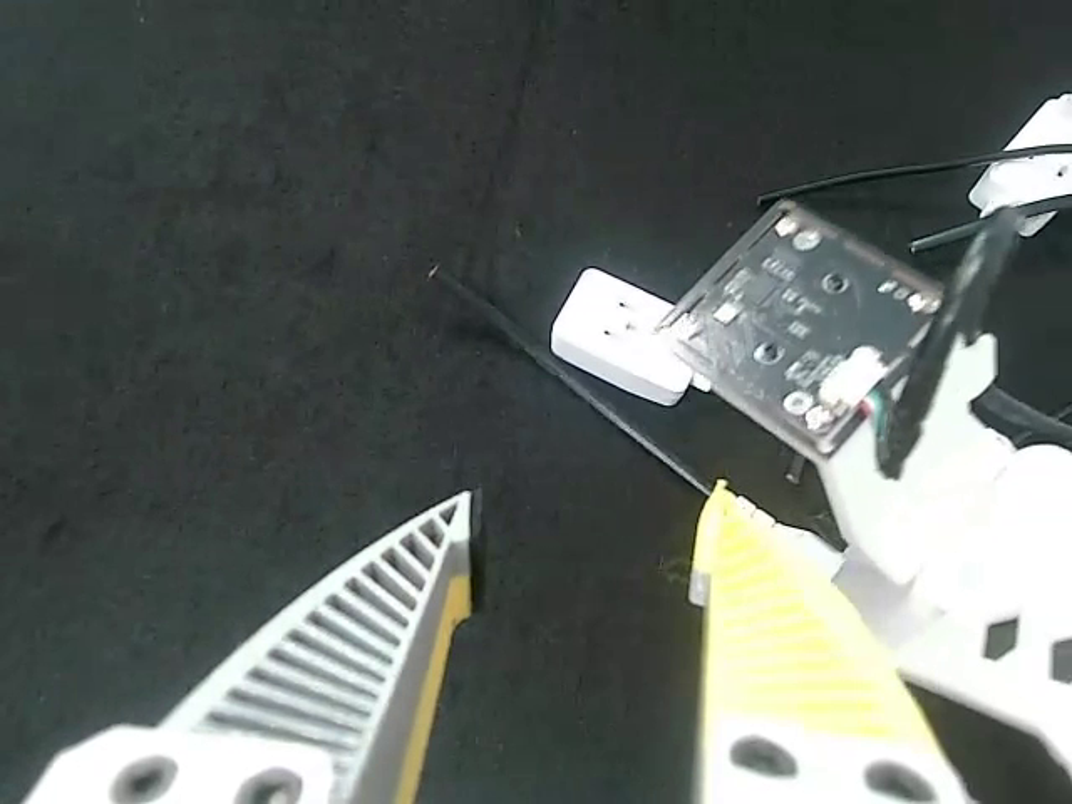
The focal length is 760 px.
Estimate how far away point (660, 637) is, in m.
0.239
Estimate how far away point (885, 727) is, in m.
0.079
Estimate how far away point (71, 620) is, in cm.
24.3
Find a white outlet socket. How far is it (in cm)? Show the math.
Location: (613, 330)
Opposite edges: (608, 383), (650, 294)
Size in the image = sqrt((650 - 608)^2 + (383 - 294)^2) = 98 px
Physical size: about 3.4 cm
Depth = focal length * physical size / size in the image = 760 * 3.4 / 98 = 26.4 cm
